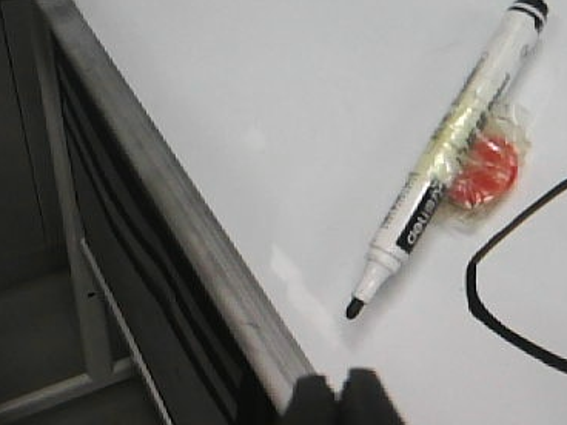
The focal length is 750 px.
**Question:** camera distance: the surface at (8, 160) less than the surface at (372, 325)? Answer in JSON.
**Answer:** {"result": false}

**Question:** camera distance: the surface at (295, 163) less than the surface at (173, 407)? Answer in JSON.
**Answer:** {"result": true}

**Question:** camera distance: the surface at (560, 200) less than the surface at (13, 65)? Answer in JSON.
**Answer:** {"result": true}

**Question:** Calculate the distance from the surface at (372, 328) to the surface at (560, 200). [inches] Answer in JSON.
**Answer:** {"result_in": 3.2}

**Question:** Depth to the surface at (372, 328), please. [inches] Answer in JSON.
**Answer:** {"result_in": 11.0}

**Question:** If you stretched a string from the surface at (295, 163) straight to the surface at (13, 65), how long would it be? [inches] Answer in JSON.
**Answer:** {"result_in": 32.4}

